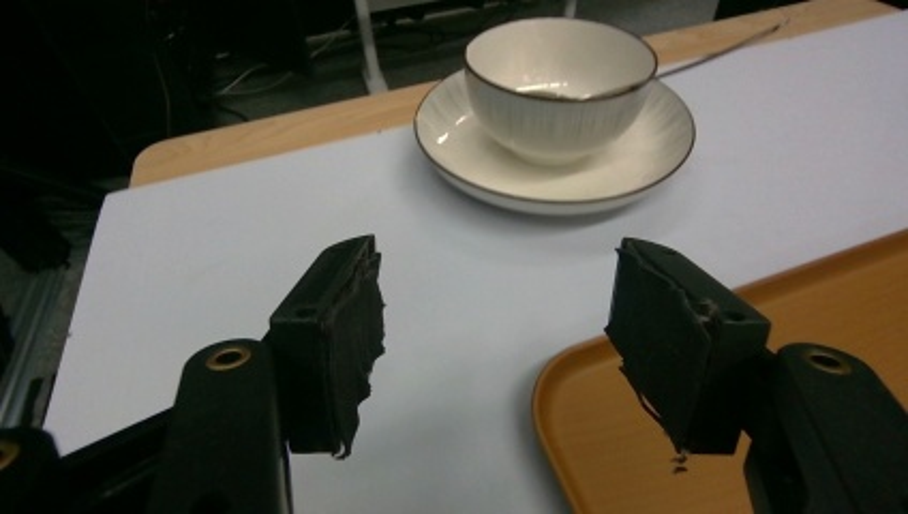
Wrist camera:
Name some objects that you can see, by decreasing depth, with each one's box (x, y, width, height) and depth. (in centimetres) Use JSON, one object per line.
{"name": "white bowl", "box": [465, 17, 192, 148], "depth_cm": 32.9}
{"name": "white saucer", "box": [413, 71, 283, 145], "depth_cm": 32.9}
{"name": "brown tray", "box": [533, 231, 375, 283], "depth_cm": 19.0}

